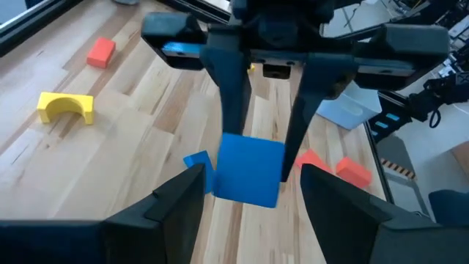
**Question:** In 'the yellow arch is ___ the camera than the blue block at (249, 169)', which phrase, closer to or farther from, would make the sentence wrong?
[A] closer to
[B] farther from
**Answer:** A

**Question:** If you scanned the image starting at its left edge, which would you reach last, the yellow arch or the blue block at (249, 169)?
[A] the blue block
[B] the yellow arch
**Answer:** A

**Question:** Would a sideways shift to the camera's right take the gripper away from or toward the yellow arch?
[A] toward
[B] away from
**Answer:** B

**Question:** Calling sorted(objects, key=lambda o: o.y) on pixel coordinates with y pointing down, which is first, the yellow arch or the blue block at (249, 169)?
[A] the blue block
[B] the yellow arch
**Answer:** B

